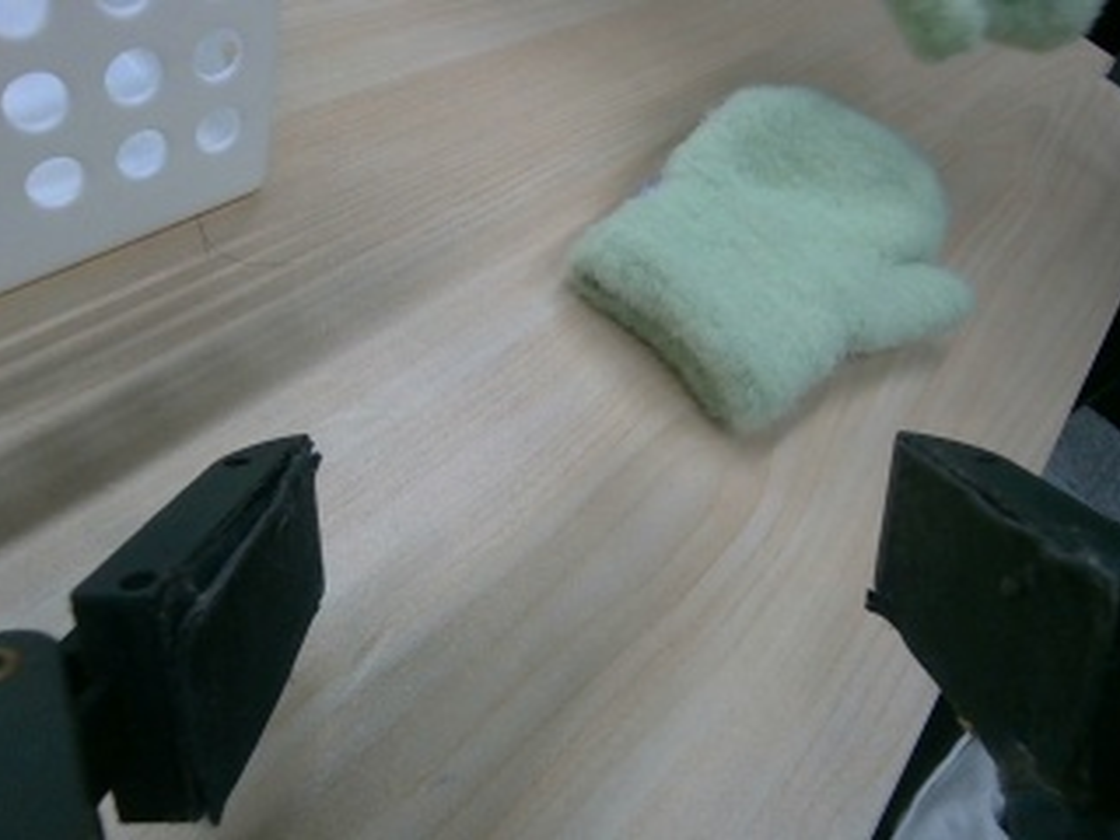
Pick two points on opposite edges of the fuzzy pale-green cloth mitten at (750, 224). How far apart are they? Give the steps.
Real size ≈ 7.1 cm
Opposite edges: (679, 149), (869, 349)
Apparent size = √((869 - 679)² + (349 - 149)²) = 276 px
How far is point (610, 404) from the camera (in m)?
0.162
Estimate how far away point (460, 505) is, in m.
0.138
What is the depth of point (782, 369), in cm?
16.3
